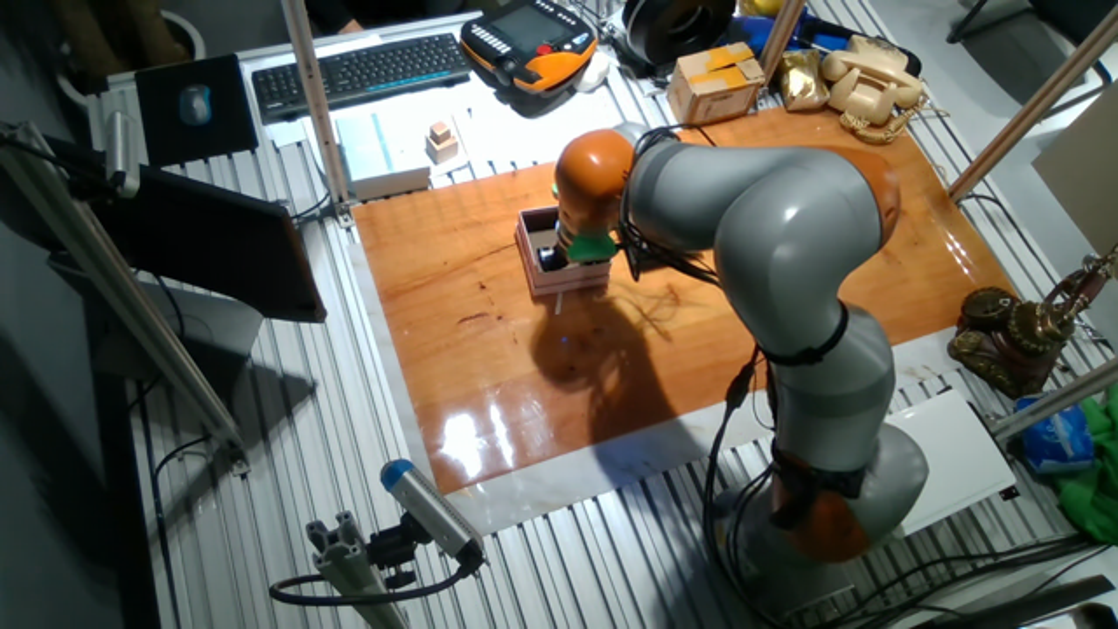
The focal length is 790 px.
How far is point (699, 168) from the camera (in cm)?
93.2
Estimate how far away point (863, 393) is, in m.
0.880
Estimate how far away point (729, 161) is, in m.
0.921
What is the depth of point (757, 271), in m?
0.784
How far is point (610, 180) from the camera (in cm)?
108.6
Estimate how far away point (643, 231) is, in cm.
100.6
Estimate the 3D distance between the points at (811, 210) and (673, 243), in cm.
22.9
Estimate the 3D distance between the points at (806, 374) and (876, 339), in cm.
8.5
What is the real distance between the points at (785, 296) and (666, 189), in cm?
22.6
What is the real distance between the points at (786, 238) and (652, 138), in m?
0.409
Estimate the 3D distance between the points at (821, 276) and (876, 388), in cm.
17.7
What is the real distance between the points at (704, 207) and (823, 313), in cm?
19.6
